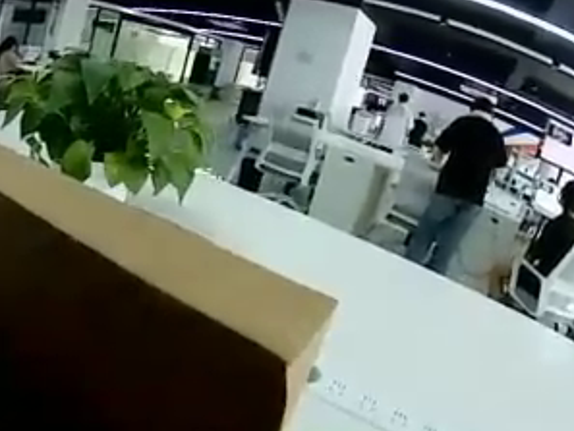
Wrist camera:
What's the depth to point column 487, row 325 (cm)? A rough figure will do. Format: JSON
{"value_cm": 75}
Checking: how far is point column 573, row 82 from point column 468, row 252 (cm)? A rough figure will do. Format: JSON
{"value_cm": 370}
Would you say point column 426, row 348 sits under 40 cm away from the camera? Format: JSON
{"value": false}
How far off is point column 573, row 82 from whoever took this picture (cm)? A rough figure will do. Format: JSON
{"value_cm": 433}
How far does point column 468, row 252 lie from the point of view of this shot (cm)? A rough figure will do. Format: JSON
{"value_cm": 275}
What's the range from the camera to point column 188, row 169 (cm)? A rough figure will do. Format: JSON
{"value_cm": 64}
